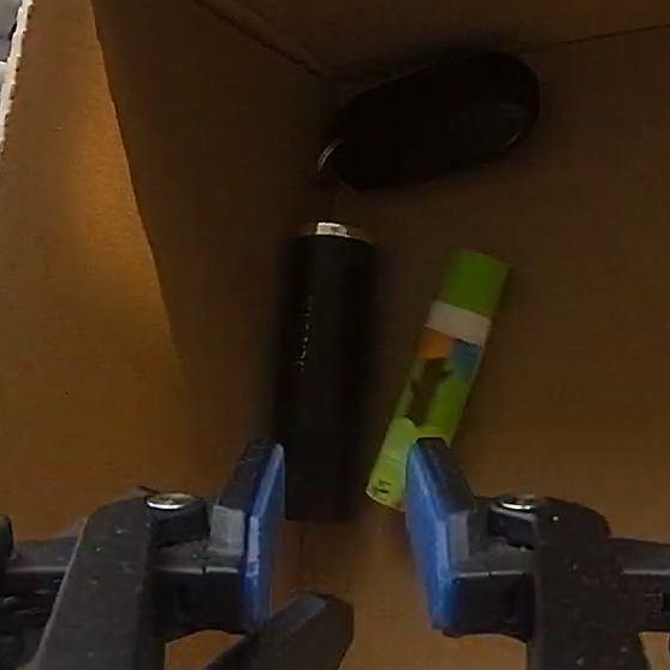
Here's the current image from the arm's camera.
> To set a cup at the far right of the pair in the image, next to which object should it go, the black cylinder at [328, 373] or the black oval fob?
The black oval fob.
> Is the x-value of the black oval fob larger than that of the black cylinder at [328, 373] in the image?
Yes.
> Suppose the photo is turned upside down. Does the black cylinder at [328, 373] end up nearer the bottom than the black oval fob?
No.
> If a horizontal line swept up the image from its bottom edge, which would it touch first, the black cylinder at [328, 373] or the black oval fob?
The black cylinder.
